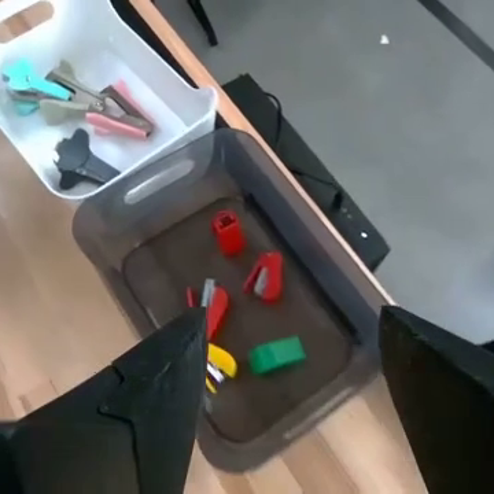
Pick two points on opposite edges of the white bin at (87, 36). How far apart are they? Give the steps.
Physical span ≈ 14.7 cm
Opposite edges: (8, 137), (136, 35)
Span in pixels = √((136 − 8)² + (137 − 35)²) = 164 px
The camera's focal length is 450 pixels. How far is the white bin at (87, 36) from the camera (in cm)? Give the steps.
Distance = focal length × physical span ÷ span in pixels = 450 × 14.7 ÷ 164 = 40.3 cm
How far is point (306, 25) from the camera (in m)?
1.633
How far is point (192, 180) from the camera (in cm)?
35.4
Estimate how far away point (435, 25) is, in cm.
165.3
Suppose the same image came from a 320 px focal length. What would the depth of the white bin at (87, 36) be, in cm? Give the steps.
Distance = focal length × physical span ÷ span in pixels = 320 × 14.7 ÷ 164 = 28.7 cm
